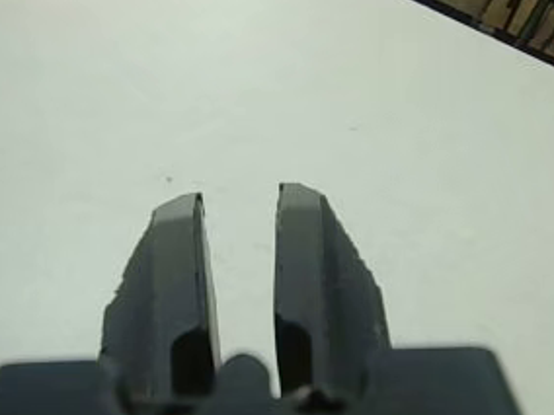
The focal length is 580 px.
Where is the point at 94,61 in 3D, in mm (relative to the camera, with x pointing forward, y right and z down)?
(379, -120, -96)

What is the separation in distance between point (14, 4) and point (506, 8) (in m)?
2.368

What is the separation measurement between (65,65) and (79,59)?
0.012 m

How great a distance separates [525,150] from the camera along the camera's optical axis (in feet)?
1.391

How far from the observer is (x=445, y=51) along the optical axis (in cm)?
52.5

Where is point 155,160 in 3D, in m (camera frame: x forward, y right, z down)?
(0.319, -0.067, -0.026)

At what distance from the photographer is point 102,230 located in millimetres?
272

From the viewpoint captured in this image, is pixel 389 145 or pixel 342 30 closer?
pixel 389 145

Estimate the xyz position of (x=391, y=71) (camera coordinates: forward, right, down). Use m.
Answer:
(0.471, 0.091, -0.109)

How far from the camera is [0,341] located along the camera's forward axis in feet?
0.715

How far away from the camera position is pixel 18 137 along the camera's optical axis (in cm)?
30.6

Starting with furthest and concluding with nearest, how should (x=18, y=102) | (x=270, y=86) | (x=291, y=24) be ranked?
(x=291, y=24) → (x=270, y=86) → (x=18, y=102)

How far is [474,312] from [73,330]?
0.192m

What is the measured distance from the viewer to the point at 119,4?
446 millimetres

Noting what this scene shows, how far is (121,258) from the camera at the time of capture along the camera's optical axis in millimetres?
262

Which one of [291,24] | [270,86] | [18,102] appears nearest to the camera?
[18,102]

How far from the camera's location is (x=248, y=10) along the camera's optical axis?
1.609 ft

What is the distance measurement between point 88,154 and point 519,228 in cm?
25.5

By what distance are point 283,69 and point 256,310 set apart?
0.230m

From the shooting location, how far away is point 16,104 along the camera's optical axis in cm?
32.7

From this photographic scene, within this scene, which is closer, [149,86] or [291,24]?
[149,86]

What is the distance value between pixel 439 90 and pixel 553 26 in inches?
84.99

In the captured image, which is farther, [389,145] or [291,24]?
[291,24]
